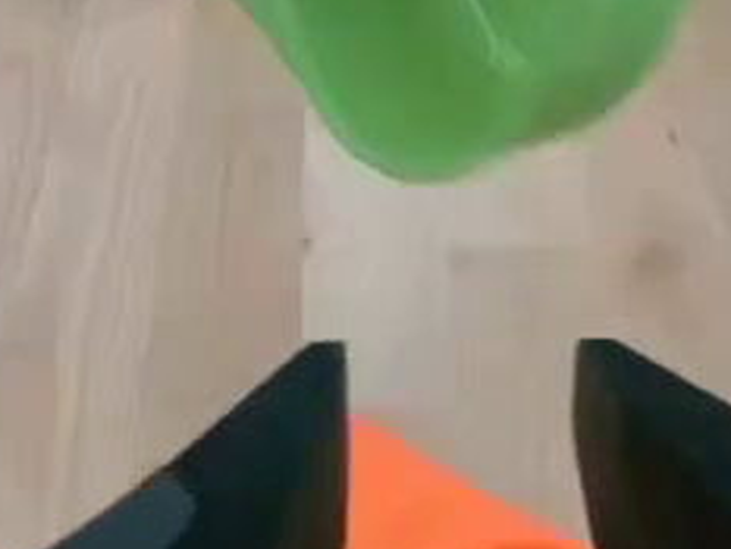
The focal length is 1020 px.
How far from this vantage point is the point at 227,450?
79mm

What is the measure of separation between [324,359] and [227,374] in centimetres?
20.5

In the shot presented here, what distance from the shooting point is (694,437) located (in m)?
0.081

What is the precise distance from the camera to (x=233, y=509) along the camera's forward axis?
0.069 m

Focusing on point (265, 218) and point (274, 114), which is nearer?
point (265, 218)

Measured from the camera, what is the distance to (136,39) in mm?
404

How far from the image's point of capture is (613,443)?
94 mm

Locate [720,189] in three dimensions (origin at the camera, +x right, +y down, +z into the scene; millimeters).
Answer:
(121, -29, 345)

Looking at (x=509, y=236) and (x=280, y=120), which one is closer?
(x=509, y=236)

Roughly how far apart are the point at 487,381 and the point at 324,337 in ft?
0.166

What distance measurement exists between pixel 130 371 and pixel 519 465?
0.116 meters

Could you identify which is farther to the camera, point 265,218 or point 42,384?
point 265,218

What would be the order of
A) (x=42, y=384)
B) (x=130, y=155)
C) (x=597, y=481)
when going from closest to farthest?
1. (x=597, y=481)
2. (x=42, y=384)
3. (x=130, y=155)

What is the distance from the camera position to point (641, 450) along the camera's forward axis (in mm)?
87

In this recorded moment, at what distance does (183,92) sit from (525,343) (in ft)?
0.547

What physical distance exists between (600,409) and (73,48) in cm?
35.2

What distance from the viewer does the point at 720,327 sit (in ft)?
1.010

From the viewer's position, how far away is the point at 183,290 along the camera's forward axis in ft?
1.057

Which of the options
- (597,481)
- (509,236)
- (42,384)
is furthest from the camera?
(509,236)

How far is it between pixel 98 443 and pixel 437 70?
175 millimetres

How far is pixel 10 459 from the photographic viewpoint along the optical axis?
28.6 cm

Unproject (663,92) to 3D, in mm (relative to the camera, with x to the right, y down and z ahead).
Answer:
(112, -68, 377)

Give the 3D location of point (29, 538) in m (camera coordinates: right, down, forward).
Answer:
(-0.088, 0.069, 0.271)
